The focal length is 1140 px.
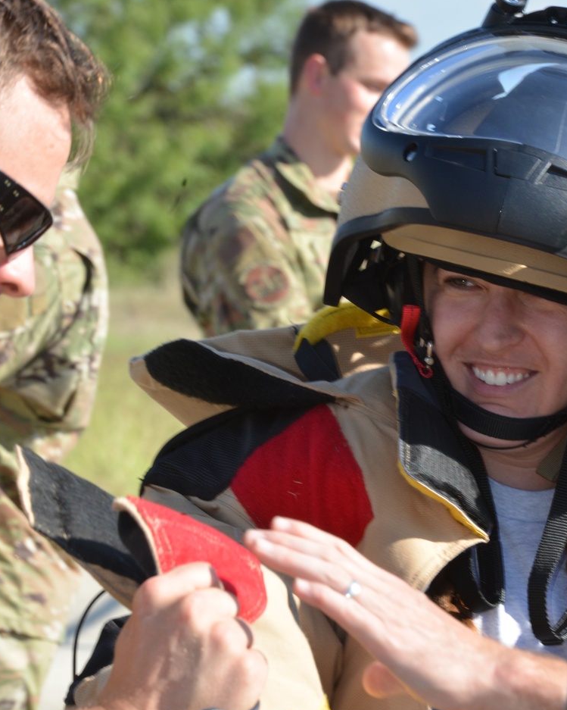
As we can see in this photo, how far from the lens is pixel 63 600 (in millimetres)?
4007

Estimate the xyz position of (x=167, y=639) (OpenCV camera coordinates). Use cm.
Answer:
(-18, 44, 176)

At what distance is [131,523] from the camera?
1860 millimetres

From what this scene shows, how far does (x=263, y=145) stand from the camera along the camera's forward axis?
80.9 feet

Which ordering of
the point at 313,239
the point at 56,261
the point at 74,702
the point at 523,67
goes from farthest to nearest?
1. the point at 313,239
2. the point at 56,261
3. the point at 523,67
4. the point at 74,702

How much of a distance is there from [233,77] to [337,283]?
23492mm

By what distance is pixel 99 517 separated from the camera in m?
1.92

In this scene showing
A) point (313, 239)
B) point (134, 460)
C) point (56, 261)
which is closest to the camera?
point (56, 261)

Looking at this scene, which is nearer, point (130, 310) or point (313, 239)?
point (313, 239)

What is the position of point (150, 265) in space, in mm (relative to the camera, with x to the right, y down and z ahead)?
(-2752, -1845, 23767)

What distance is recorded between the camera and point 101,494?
1957mm

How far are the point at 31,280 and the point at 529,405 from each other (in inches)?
42.7

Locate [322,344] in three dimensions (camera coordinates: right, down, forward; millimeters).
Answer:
(92, -25, 2716)

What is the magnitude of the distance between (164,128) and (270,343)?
862 inches

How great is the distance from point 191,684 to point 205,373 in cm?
86

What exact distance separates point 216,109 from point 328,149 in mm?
20427

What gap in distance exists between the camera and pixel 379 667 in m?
1.83

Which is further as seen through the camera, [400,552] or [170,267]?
[170,267]

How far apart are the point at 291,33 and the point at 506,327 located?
2547 centimetres

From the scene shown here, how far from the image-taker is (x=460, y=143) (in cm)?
230

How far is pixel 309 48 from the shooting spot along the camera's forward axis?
578 centimetres

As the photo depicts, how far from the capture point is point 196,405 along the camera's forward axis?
2.53 meters

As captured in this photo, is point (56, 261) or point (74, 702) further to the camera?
point (56, 261)
